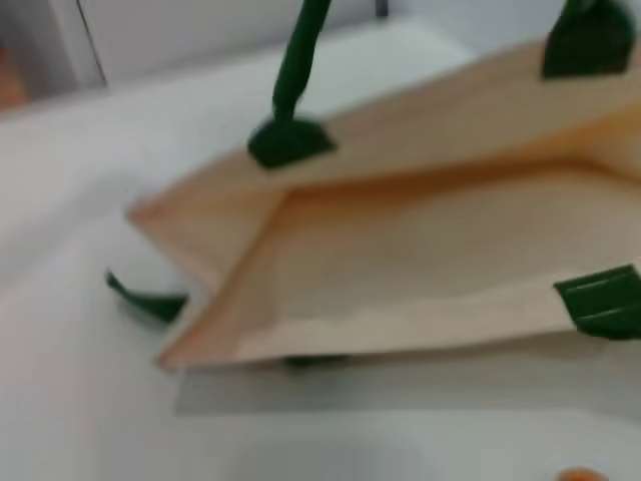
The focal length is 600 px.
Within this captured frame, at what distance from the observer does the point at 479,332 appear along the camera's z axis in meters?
0.342

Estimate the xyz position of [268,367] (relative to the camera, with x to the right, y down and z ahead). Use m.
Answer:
(-0.034, 0.072, 0.349)

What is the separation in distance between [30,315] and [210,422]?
0.528 feet

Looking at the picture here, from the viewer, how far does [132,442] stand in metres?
0.317

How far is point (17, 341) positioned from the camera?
0.382 metres

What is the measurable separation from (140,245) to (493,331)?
25.6 centimetres

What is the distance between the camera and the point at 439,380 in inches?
13.07

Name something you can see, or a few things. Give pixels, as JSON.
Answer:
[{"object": "bag", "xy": [421, 251]}, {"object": "bread", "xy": [578, 474]}]

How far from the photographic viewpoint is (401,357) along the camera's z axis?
13.60 inches

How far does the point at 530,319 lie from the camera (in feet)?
1.116

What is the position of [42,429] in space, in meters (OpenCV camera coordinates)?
(-0.153, 0.101, 0.329)

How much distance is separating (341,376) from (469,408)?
0.071m

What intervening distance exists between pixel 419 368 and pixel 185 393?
131 millimetres

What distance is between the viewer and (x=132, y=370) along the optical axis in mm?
353

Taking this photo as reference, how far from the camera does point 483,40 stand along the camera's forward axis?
695 millimetres
